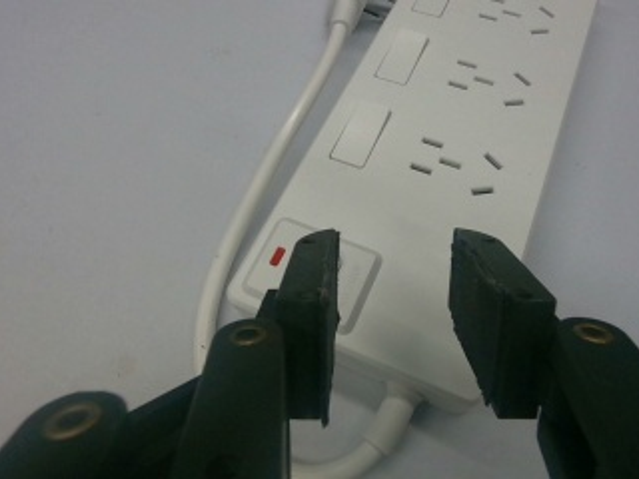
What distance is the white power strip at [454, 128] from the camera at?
16.1 centimeters
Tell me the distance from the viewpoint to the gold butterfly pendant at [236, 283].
I'd need a view that shows the gold butterfly pendant, and this one doesn't.
